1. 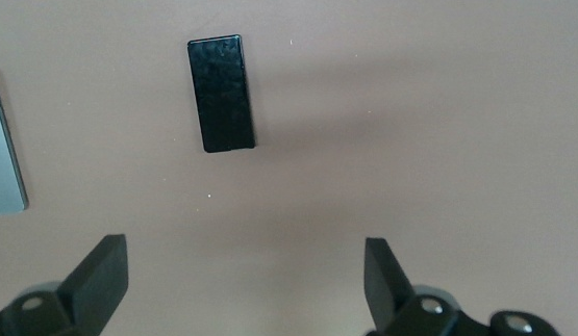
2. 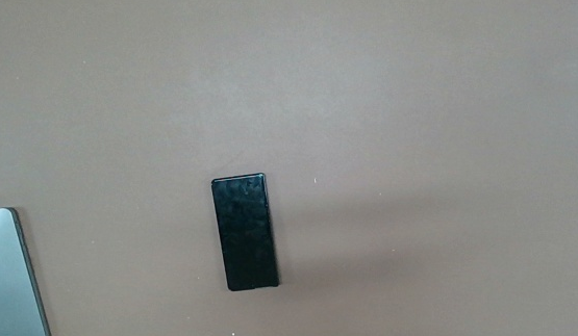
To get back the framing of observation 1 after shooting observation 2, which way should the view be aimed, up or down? down
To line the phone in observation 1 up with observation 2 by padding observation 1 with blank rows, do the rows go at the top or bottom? top
